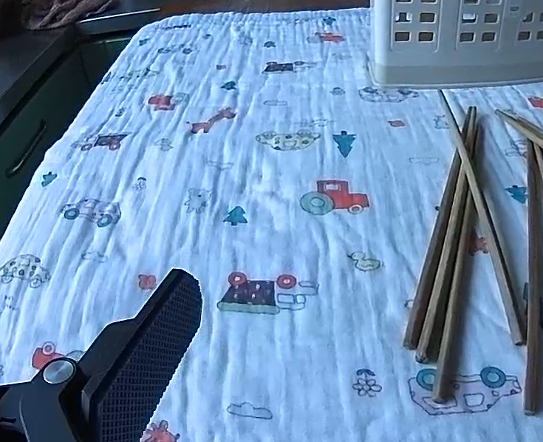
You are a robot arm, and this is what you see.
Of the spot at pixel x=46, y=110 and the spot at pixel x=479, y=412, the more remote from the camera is the spot at pixel x=46, y=110.
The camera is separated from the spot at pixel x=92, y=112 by 450 millimeters.
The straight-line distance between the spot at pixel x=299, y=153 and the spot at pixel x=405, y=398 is 207 millimeters.
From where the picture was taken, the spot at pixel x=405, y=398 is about 206 millimeters away.
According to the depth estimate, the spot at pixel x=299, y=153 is 352 millimeters from the camera.
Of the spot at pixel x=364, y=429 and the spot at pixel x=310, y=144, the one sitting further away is the spot at pixel x=310, y=144.
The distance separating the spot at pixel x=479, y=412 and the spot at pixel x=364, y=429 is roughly 56 millimeters.
